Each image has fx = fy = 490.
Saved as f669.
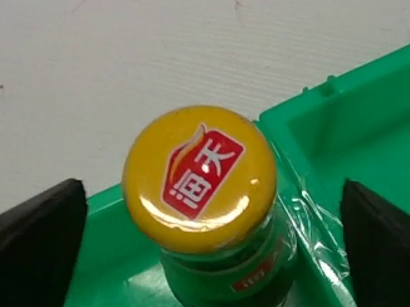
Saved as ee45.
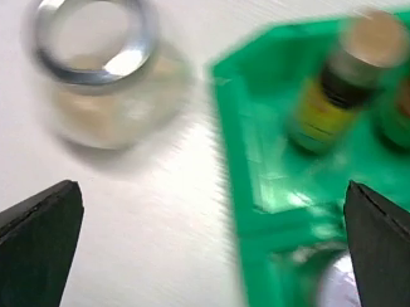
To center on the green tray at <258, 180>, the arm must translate right.
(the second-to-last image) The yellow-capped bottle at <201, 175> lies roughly 2 inches from the fingertips.
